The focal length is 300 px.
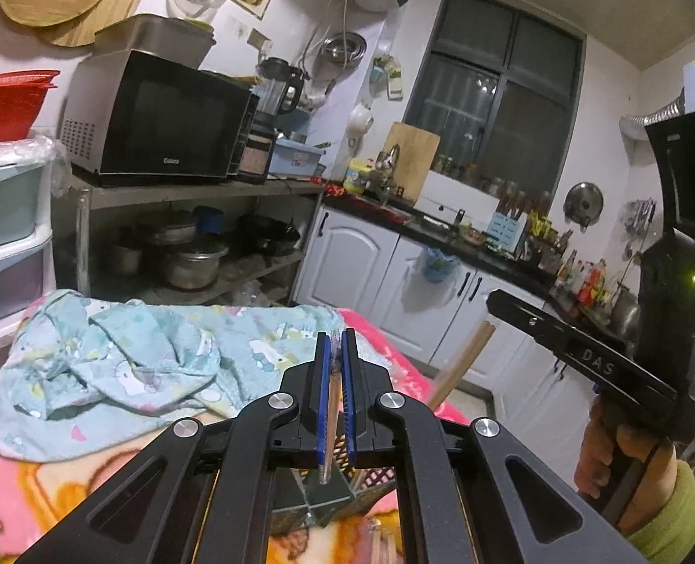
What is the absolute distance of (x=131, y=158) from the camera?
461 millimetres

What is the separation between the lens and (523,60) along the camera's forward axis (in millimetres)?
1467

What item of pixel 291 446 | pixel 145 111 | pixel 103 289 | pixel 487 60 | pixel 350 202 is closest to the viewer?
pixel 291 446

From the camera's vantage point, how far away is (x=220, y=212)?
1.066 metres

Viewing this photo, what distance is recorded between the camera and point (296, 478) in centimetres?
24.3

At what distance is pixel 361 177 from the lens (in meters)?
1.832

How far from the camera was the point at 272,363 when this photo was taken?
1.631 ft

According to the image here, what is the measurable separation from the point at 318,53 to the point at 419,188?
1.047 m

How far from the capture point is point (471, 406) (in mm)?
1452

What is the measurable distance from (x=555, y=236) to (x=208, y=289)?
1.912 meters

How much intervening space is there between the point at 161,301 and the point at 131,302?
0.373 metres

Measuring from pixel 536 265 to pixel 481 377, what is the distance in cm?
76.4

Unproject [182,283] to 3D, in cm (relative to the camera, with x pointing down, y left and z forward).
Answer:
(0.9, 50.4, 83.3)

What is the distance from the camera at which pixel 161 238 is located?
77.4 cm

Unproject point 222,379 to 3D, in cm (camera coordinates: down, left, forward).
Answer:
(15.3, 19.0, 42.3)

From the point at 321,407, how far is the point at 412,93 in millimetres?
2116

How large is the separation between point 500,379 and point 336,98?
6.028 feet

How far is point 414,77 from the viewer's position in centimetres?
164.7

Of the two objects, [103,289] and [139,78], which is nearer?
[139,78]

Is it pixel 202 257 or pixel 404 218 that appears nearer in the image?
pixel 202 257

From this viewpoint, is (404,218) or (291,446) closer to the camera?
(291,446)

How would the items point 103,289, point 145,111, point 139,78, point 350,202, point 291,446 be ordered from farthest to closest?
point 350,202 > point 103,289 > point 145,111 > point 139,78 > point 291,446

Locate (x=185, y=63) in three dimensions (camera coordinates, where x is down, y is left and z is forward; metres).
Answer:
(-0.486, 0.354, 0.468)
